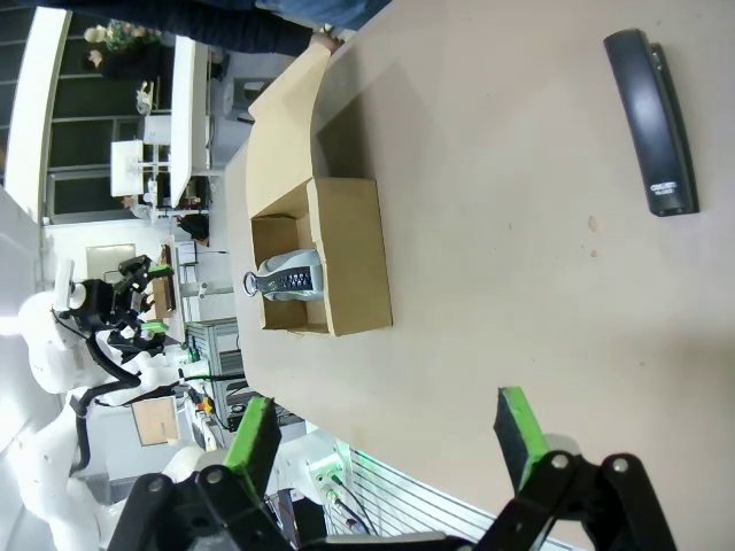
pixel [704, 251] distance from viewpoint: 20.3 centimeters
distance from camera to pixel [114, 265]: 503.2 centimeters
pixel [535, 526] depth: 7.3 centimeters
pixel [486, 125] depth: 34.6 centimeters
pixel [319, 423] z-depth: 70.6 centimeters
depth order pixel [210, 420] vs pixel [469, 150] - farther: Pixel [210, 420]
